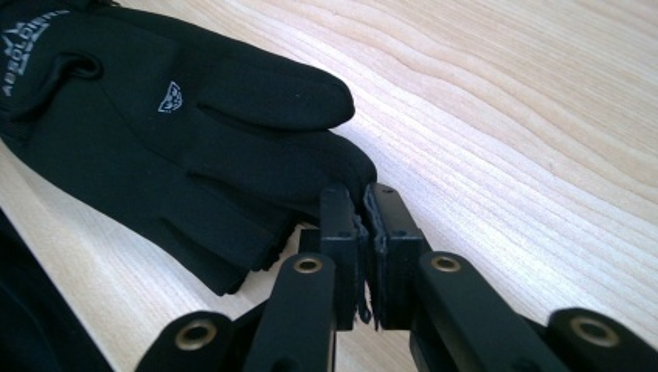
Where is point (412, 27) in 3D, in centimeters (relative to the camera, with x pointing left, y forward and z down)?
(-5.5, 22.2, -10.5)

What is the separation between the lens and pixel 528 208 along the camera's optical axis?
171mm

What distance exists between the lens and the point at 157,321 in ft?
0.54

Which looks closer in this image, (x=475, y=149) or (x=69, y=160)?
(x=69, y=160)

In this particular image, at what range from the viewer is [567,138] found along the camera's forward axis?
184mm

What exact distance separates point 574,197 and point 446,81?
9.4 cm

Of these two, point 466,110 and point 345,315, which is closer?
point 345,315

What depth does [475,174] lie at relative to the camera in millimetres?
180

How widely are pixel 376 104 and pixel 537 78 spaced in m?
0.10

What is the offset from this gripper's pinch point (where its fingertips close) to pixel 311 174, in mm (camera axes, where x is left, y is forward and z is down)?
(15, 12, -11)

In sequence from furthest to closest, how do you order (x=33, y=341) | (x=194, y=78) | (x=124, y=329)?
(x=33, y=341), (x=124, y=329), (x=194, y=78)

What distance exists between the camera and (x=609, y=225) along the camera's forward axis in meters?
0.17

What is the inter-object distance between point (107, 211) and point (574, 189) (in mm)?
230

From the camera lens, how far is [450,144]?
188 millimetres

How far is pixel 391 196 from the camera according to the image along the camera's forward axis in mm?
99

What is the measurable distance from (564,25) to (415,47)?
0.310ft

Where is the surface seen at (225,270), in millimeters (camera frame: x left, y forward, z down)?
(46, 150, 38)

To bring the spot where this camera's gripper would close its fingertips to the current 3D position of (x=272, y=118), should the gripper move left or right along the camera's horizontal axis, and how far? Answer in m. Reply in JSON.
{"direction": "left", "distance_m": 0.029}

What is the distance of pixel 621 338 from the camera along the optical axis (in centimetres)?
5.2

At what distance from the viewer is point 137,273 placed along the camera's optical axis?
0.17 m

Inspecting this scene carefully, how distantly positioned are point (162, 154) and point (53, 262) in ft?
0.33

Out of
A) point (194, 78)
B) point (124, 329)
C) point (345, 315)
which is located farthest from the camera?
point (124, 329)

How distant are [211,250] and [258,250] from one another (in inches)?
0.79

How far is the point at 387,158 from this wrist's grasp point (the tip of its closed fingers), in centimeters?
8.2

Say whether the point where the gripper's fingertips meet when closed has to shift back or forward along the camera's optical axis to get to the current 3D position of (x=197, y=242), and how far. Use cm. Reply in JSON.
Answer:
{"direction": "forward", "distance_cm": 3.2}

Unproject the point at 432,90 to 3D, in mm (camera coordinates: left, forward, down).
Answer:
(-62, 202, -57)

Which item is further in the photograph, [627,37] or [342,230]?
[627,37]
